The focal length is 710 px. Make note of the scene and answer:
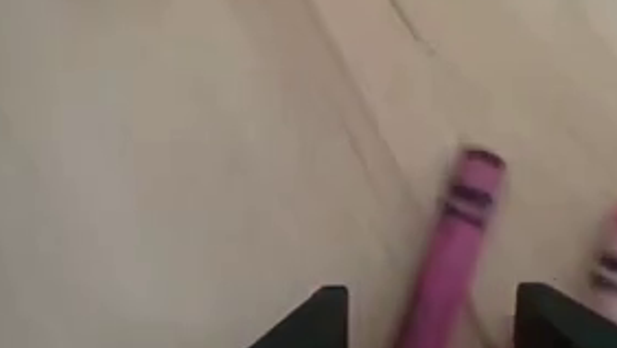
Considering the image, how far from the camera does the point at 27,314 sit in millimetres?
127

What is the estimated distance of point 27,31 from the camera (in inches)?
5.53

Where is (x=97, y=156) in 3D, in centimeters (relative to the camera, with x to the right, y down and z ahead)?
(-3.8, -0.3, 13.3)

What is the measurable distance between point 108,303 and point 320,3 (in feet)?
0.221

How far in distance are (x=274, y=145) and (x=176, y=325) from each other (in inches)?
1.42

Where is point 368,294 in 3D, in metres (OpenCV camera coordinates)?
(0.011, 0.021, 0.123)

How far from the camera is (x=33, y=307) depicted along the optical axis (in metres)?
0.127

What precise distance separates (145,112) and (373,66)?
1.69 inches

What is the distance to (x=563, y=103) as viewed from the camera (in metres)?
0.129

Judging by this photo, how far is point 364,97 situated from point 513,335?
51 millimetres

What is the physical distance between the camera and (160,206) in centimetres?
13.0

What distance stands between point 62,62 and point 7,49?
0.011m

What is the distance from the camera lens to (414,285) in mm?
123

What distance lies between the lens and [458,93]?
0.131m

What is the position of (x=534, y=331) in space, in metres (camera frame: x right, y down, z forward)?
(0.031, 0.021, 0.093)

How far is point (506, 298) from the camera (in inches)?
4.75

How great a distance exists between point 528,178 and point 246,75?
0.182 ft

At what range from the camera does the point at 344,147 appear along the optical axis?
13.0 centimetres
